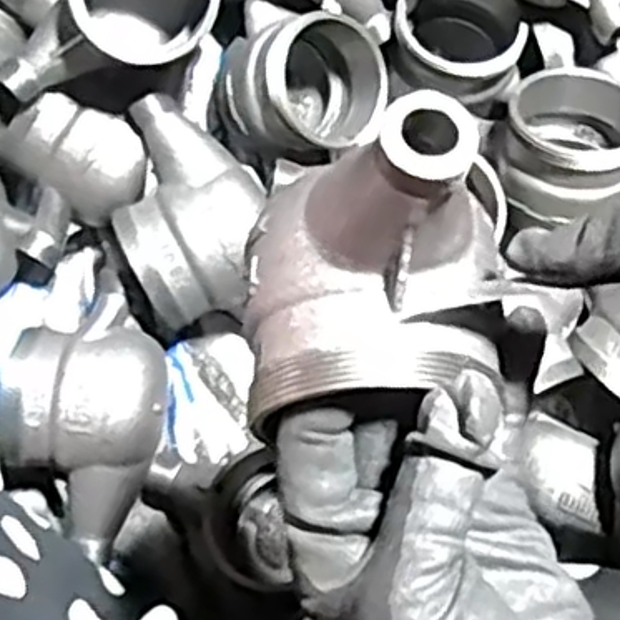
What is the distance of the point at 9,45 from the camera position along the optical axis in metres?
0.593

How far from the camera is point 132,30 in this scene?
1.905 ft

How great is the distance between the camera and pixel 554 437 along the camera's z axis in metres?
0.555

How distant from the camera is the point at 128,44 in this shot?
0.582m

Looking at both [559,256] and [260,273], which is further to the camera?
[260,273]

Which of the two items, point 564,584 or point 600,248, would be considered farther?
point 564,584

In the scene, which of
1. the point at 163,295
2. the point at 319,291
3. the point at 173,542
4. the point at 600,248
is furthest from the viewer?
the point at 173,542

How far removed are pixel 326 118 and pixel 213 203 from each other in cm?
11.1

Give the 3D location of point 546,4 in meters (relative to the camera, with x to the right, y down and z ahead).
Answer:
(0.138, -0.179, 0.564)

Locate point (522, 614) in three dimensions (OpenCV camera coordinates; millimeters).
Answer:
(60, 84, 289)

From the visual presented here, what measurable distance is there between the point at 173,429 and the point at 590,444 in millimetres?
244

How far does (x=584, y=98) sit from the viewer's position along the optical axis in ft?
1.858

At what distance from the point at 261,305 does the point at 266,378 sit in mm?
23

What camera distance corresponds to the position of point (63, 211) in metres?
0.604

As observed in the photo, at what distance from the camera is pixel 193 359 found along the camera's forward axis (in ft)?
2.055

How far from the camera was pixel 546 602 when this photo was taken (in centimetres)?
29.3

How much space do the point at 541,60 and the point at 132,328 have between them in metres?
0.288

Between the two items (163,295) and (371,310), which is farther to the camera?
(163,295)

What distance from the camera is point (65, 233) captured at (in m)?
0.612

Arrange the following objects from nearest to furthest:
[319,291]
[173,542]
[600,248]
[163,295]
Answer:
1. [600,248]
2. [319,291]
3. [163,295]
4. [173,542]

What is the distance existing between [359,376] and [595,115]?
35.8cm

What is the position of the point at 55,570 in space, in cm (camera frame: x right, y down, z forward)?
(-11.1, 11.3, 46.7)
